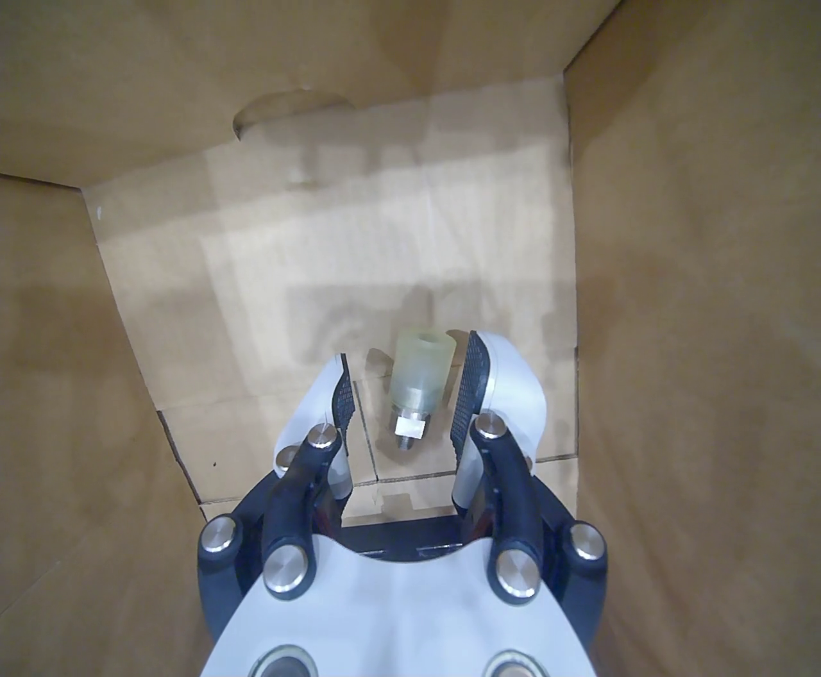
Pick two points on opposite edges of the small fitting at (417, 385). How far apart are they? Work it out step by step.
Real size ≈ 2.4 cm
Edges: (391, 379), (443, 392)
Apparent size = √((443 − 391)² + (392 − 379)²) = 54 px
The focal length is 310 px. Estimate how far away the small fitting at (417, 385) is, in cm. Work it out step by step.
Depth = focal length × real size / apparent size = 310 × 2.4 / 54 = 13.8 cm
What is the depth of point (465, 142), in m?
0.134
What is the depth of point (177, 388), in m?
0.161
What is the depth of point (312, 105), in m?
0.127
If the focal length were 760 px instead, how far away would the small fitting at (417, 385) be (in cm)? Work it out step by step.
Depth = focal length × real size / apparent size = 760 × 2.4 / 54 = 33.8 cm
